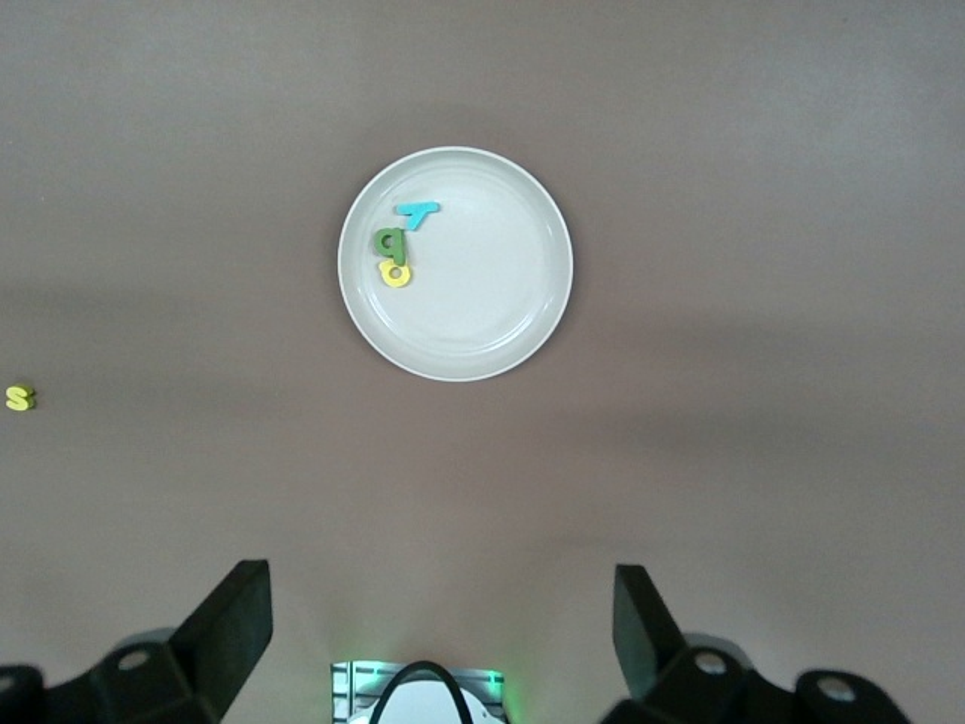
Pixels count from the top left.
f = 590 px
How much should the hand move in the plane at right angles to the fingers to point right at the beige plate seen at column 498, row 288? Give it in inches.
1.0 to the right and 3.3 up
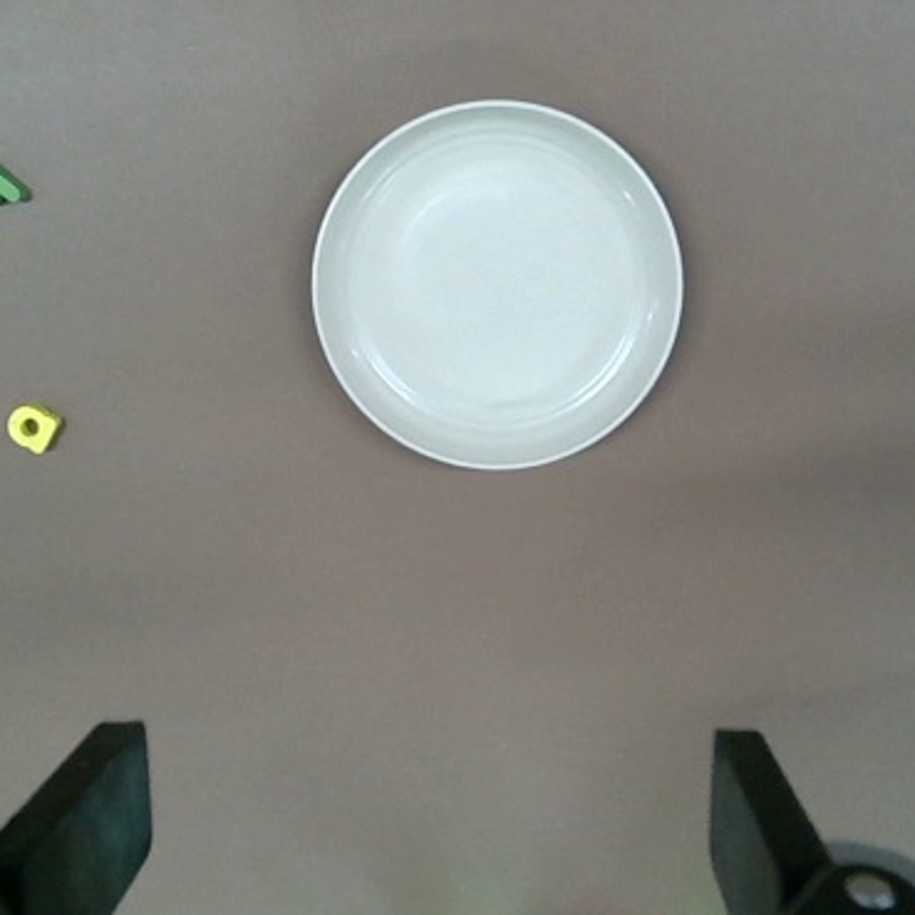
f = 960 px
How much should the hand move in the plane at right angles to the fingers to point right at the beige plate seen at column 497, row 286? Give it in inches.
0.5 to the right and 3.1 up
